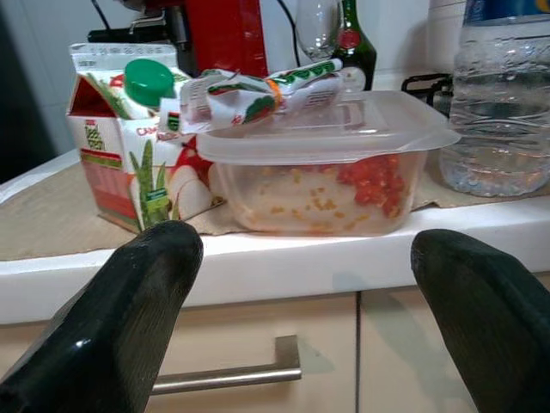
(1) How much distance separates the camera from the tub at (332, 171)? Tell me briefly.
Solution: 6.7 in.
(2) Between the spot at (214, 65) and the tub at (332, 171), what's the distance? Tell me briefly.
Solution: Estimated: 15.9 in.
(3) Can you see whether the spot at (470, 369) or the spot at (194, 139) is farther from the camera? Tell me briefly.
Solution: The spot at (194, 139) lies farther out.
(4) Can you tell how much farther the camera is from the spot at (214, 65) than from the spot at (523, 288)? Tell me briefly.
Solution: 17.4 in more distance.
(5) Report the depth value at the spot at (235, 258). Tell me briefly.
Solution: It's roughly 7.7 in from the lens.
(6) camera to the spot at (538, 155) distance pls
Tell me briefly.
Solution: It's 8.5 in away.
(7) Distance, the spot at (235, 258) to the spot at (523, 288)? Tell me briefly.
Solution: It's about 5.9 in.
